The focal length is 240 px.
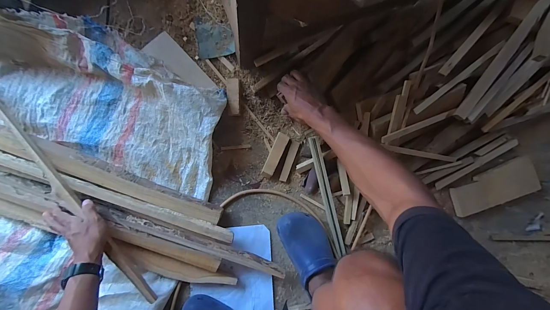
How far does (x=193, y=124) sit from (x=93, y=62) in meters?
0.253

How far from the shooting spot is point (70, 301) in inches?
15.22

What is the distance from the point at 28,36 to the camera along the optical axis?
516 millimetres

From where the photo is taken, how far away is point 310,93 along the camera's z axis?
1.657ft

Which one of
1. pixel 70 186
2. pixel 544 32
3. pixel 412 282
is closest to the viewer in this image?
pixel 412 282

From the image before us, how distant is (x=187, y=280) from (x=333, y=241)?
372 mm

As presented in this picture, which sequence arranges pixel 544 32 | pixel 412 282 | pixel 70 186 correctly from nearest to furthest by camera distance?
pixel 412 282 → pixel 70 186 → pixel 544 32

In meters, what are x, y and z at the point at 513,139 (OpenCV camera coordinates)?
(0.687, -0.044, 0.696)

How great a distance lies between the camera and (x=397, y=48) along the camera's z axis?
62.9 cm

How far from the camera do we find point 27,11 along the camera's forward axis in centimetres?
49.5

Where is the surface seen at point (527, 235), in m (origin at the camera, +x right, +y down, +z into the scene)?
(0.741, 0.237, 0.709)

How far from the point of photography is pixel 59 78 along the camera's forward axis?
57.2cm

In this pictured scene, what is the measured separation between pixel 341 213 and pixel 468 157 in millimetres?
401

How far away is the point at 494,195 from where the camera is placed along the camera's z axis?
68.9 centimetres

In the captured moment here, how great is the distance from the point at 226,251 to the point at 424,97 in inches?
23.88

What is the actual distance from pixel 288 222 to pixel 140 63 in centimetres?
52.0

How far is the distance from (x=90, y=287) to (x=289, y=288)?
0.432 meters

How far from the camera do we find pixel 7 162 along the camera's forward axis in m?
0.529

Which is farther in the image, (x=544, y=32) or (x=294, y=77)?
(x=544, y=32)

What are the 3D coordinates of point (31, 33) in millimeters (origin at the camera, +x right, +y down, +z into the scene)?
(-518, -258, 512)

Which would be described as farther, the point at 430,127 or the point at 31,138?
the point at 430,127

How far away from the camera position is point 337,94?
62.1cm

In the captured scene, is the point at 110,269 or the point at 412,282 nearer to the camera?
the point at 412,282
